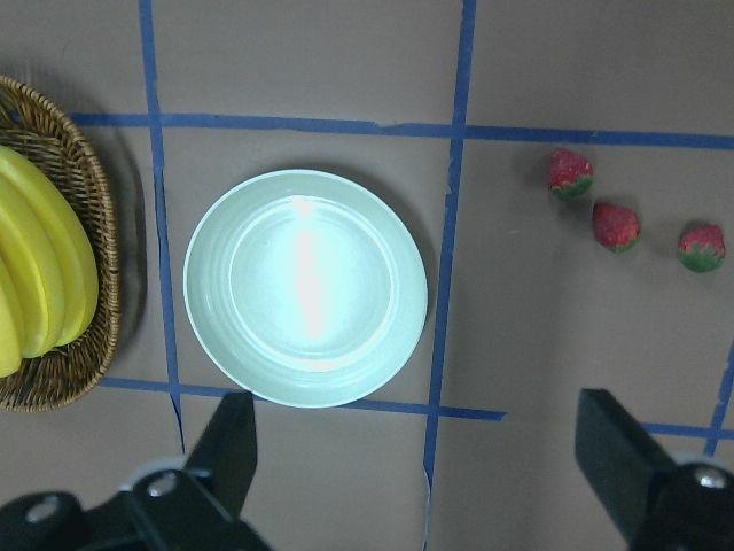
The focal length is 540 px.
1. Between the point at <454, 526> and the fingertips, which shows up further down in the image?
the point at <454, 526>
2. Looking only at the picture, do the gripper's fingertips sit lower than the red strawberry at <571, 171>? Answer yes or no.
yes
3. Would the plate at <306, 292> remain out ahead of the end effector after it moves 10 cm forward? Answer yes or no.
yes
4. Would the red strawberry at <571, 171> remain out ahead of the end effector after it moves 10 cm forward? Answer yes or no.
yes
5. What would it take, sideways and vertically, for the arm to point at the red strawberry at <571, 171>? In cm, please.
12.1 cm right, then 6.4 cm up
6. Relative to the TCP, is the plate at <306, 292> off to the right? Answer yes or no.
no
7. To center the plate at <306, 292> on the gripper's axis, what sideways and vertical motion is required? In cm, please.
7.5 cm left, then 3.5 cm down
